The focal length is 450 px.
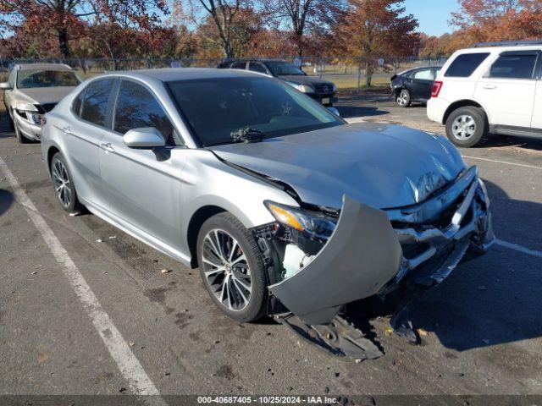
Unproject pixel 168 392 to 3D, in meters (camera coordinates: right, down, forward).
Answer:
(-0.60, 1.11, 2.63)

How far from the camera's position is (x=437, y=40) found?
78.6m

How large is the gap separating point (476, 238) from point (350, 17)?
26.1 meters

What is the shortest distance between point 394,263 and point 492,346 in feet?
3.63

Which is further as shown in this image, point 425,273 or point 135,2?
point 135,2

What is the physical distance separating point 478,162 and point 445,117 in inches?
81.0

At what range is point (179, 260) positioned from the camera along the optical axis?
3604 mm

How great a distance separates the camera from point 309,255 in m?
2.59

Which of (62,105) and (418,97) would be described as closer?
(62,105)

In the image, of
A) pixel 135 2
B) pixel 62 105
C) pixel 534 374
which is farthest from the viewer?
pixel 135 2

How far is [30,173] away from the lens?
7855 mm

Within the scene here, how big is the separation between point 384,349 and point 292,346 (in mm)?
593

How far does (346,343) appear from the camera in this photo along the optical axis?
9.04 feet

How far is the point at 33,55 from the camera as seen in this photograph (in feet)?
70.2

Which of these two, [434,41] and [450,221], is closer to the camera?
[450,221]

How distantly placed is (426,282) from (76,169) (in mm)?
3885

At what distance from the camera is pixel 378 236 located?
2365 mm

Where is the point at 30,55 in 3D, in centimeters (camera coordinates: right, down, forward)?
(-1142, -703, 2141)

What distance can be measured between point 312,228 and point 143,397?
54.1 inches

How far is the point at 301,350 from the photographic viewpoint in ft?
9.66

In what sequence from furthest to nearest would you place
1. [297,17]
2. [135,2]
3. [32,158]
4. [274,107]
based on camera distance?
[297,17] → [135,2] → [32,158] → [274,107]

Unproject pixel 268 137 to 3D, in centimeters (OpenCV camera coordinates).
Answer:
(-2, -54, 370)

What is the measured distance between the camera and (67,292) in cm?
379
